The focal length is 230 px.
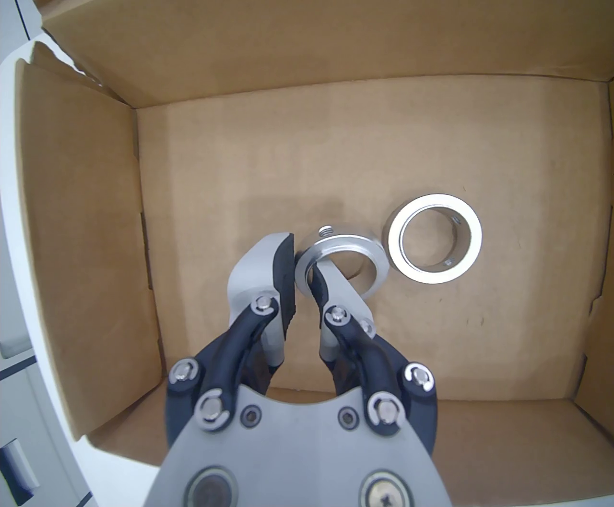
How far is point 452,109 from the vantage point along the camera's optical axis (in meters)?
0.125

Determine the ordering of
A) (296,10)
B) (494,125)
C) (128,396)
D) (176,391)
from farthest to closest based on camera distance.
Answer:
(128,396)
(494,125)
(296,10)
(176,391)

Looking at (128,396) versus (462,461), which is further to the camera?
(128,396)

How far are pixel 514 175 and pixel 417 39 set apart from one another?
0.091 m

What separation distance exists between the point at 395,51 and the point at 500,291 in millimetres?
148

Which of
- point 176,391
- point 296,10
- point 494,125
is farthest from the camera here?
point 494,125

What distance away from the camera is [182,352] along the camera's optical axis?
0.172 metres

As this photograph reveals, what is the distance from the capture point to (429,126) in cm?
12.8

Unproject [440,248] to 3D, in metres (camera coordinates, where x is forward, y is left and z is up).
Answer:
(0.135, -0.084, 0.005)

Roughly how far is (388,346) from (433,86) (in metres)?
0.144

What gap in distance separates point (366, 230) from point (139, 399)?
192 mm

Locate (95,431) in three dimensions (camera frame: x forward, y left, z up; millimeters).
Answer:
(128, 125, -107)

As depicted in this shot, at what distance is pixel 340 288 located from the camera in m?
0.103

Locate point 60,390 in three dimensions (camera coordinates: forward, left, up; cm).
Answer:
(11.1, 12.9, -7.2)

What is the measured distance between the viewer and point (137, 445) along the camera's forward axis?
124 mm

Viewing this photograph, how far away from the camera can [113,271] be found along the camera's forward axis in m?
0.140

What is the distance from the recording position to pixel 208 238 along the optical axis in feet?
0.513

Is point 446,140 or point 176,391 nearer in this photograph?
point 176,391

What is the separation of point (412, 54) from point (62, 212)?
0.203 meters

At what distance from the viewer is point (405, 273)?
0.127 m

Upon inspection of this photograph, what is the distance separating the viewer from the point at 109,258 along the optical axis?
13.8cm

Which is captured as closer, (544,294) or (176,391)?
(176,391)

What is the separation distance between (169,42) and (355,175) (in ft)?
0.396
